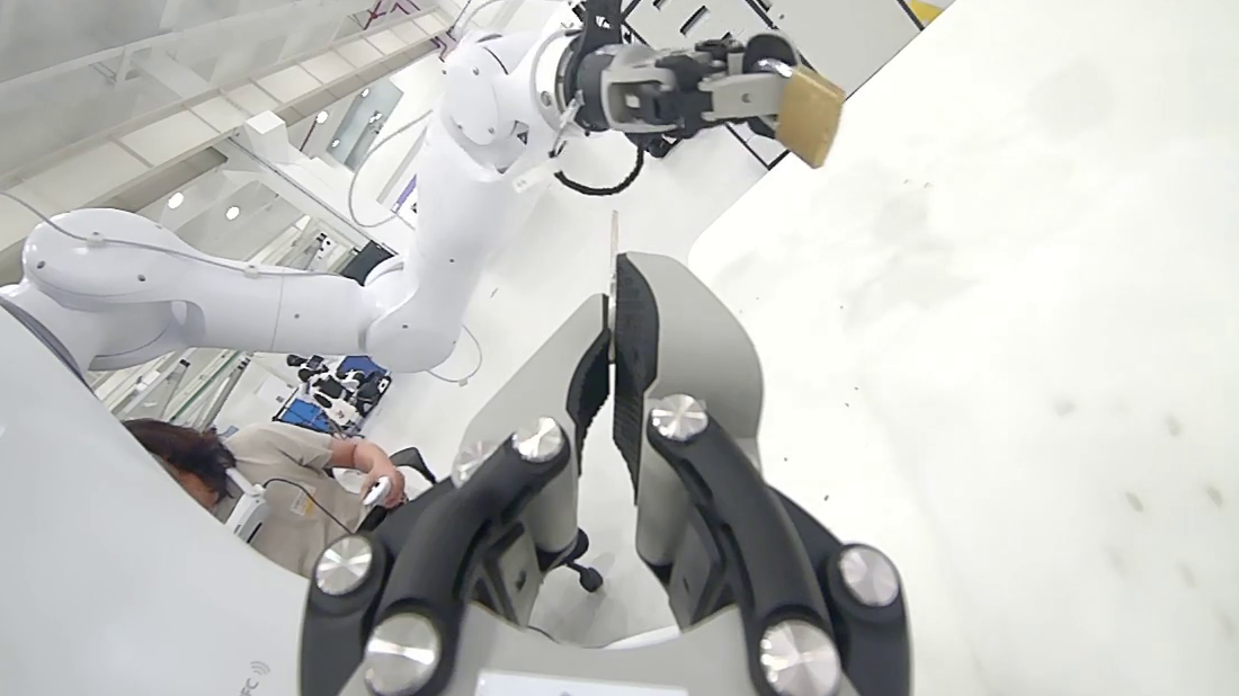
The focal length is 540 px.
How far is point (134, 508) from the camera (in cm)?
34.2
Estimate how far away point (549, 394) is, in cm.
9.8
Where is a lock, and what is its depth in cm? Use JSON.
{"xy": [813, 112], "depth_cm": 26.6}
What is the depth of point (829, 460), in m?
0.304
